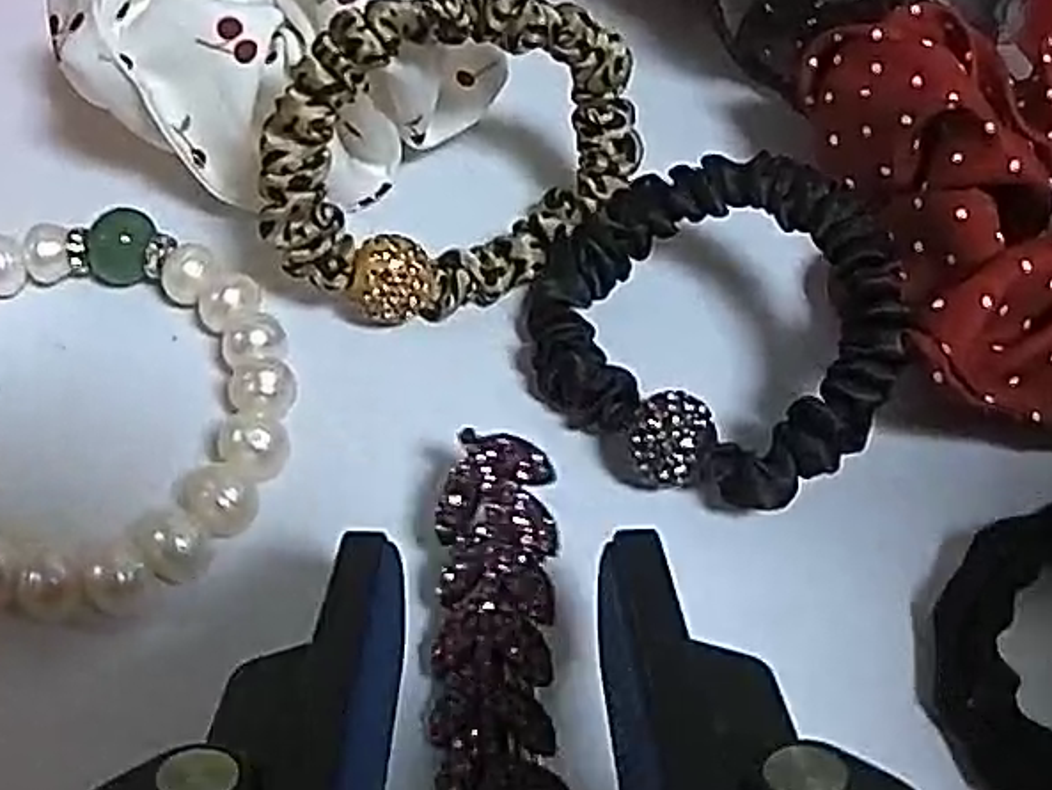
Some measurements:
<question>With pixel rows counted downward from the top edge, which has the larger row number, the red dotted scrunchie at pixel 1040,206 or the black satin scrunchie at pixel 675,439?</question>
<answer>the black satin scrunchie</answer>
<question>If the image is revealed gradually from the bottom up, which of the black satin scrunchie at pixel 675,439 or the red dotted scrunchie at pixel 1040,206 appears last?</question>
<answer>the red dotted scrunchie</answer>
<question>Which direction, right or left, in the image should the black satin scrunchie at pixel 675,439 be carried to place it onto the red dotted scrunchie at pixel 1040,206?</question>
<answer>right</answer>
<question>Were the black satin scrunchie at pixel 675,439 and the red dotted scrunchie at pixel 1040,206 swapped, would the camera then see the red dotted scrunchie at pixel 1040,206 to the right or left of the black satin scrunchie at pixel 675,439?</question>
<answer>left</answer>
